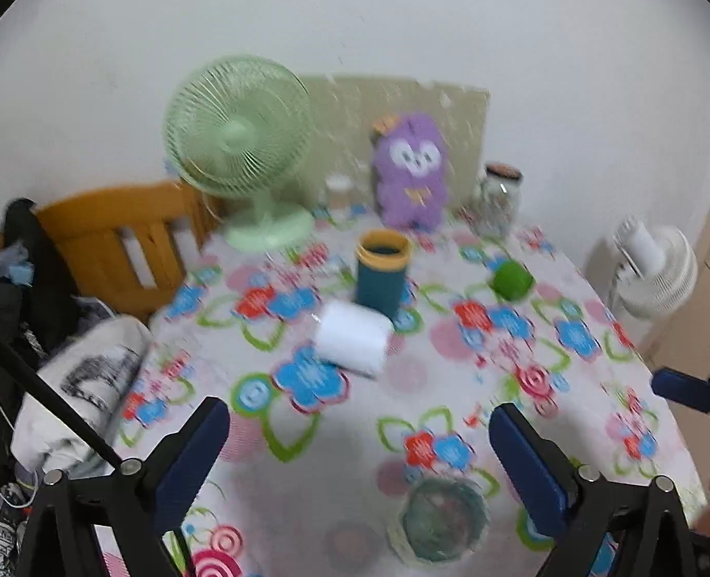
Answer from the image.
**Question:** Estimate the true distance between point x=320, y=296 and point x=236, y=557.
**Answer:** distance from point x=320, y=296 to point x=236, y=557 is roughly 338 mm

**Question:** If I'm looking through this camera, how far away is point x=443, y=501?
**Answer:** The depth of point x=443, y=501 is 171 mm.

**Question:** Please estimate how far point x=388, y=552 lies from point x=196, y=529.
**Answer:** The segment joining point x=388, y=552 and point x=196, y=529 has a length of 166 mm.

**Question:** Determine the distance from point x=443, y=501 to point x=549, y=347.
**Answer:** Taking depth into account, point x=443, y=501 and point x=549, y=347 are 284 mm apart.

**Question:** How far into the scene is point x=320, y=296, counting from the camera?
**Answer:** Point x=320, y=296 sits 439 mm from the camera.

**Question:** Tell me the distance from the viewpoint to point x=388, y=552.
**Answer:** Along the camera's viewing axis, point x=388, y=552 is 187 mm out.

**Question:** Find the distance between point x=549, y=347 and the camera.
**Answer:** The distance between the lens and point x=549, y=347 is 361 mm.

